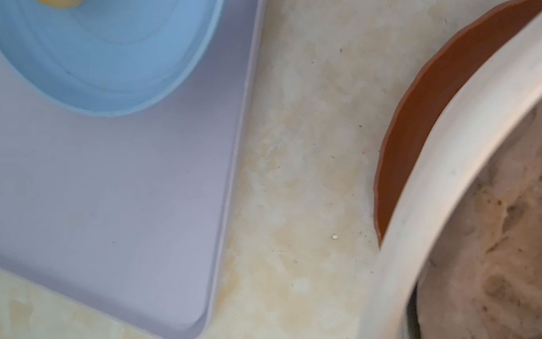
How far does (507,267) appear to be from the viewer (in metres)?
0.094

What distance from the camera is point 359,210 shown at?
0.226 m

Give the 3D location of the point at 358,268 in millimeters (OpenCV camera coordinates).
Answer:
(61, 63, 235)

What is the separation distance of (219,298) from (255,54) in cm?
17.1

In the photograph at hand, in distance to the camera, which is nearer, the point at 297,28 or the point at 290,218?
the point at 297,28

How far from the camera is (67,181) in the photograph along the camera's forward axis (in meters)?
0.313

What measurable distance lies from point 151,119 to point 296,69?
0.363ft

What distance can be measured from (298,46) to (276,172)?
0.078m

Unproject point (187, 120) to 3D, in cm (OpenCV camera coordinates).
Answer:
(-5.3, -3.1, 26.0)

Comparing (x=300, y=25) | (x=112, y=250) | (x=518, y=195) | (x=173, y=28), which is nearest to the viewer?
(x=518, y=195)

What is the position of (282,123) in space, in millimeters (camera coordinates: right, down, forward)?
(10, -28, 235)

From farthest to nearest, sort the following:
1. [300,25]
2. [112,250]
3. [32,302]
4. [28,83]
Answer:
[32,302] > [112,250] > [28,83] > [300,25]

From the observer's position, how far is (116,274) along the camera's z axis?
0.316 m

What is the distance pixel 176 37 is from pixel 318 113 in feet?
0.330

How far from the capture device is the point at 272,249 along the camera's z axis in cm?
25.8

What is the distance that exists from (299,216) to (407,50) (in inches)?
4.83

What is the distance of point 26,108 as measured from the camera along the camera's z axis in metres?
0.313

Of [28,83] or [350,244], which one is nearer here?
[350,244]

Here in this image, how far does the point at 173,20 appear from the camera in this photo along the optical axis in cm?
24.3

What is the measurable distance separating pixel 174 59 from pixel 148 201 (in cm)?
10.2

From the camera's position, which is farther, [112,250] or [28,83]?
[112,250]

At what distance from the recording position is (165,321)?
30.8cm

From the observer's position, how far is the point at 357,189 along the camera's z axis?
8.82 inches
